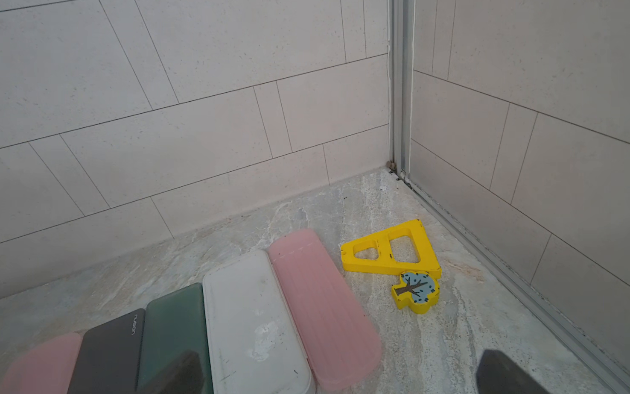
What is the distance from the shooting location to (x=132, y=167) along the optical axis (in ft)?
1.54

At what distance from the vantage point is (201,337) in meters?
0.34

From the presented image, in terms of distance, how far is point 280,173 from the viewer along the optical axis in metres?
0.55

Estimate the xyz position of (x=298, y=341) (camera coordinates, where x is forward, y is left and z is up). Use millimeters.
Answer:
(311, 16, -144)

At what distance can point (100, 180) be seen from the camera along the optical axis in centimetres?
46.4

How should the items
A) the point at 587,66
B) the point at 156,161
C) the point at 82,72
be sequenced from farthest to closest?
1. the point at 156,161
2. the point at 82,72
3. the point at 587,66

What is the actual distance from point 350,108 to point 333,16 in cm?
14.1

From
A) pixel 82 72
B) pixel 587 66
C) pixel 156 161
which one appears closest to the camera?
pixel 587 66

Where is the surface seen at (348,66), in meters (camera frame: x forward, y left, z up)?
(0.485, -0.058, 0.206)

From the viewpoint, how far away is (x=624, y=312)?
0.26 meters

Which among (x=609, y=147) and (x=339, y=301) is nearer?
(x=609, y=147)

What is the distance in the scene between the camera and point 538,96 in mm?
283

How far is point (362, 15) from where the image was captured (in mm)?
449

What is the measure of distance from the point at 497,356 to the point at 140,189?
0.53 meters

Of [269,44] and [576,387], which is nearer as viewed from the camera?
[576,387]

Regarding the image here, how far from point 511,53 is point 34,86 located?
58.1cm

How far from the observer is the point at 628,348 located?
10.60 inches

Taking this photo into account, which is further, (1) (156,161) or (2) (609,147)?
(1) (156,161)

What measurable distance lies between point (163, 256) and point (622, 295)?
59.7cm

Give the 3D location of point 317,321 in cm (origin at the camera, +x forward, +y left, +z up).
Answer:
(33.3, -0.4, -13.4)

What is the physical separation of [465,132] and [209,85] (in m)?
0.39

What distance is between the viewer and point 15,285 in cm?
48.8

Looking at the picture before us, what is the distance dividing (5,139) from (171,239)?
0.782ft
